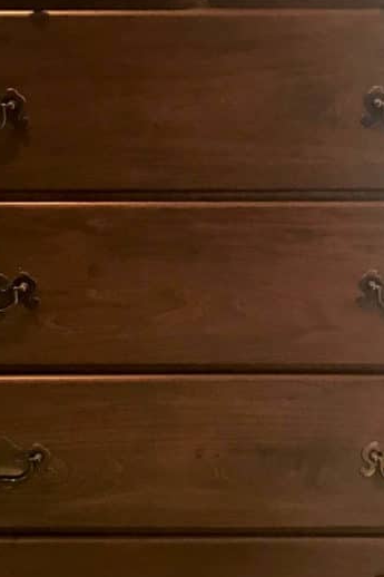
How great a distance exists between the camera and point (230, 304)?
1204 millimetres

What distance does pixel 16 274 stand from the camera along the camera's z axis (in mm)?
1202

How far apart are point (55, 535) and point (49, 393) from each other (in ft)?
0.63

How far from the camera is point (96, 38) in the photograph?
1115 mm

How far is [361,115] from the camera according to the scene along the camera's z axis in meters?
1.13

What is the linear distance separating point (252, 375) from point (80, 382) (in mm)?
203

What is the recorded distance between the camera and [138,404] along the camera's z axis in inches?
49.2

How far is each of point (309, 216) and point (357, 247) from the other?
0.21ft

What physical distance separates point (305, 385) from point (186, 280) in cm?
19

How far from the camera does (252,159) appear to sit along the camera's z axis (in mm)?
1152

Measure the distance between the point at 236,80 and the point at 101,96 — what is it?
149 millimetres

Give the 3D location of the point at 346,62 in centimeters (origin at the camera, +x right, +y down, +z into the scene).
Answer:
(17, -24, 111)

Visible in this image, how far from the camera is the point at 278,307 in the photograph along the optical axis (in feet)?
3.95

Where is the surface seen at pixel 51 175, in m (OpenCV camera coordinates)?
(-0.16, -0.13, 1.17)

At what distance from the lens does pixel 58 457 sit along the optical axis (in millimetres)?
1277

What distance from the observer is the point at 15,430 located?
4.16 feet

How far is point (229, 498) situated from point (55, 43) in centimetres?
58

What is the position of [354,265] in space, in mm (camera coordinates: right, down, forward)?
(184, -26, 1182)
